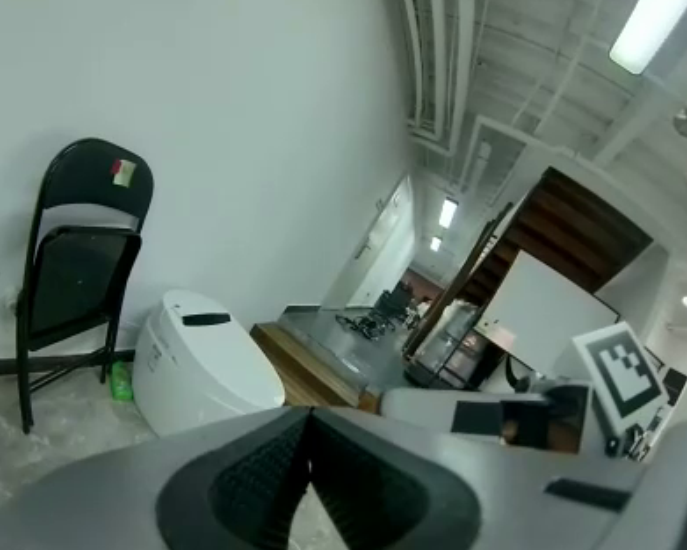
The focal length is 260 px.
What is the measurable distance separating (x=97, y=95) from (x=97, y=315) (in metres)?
0.789

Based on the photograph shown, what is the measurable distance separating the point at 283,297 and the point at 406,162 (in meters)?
2.214

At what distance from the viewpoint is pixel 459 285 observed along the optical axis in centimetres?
374.7

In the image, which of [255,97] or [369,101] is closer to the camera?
[255,97]

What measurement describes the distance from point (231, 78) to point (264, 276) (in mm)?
1281

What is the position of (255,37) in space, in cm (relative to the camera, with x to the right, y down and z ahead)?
(-31.7, -93.9, 80.1)

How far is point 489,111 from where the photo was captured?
6.974 feet

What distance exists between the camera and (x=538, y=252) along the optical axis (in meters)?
2.638

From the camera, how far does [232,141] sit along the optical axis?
1018mm

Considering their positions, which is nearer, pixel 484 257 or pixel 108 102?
pixel 108 102

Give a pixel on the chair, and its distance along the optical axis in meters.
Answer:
(81, 273), 0.616 meters

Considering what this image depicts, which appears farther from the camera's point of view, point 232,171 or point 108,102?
point 232,171

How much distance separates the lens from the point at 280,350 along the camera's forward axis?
199.9cm

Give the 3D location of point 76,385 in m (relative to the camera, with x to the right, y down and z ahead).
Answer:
(-1.128, 0.487, 0.759)

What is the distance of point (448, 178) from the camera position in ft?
11.261

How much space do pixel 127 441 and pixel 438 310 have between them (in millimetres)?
3783

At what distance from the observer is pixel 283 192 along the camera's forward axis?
1.516 m

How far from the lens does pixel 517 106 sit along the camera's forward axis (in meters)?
1.877
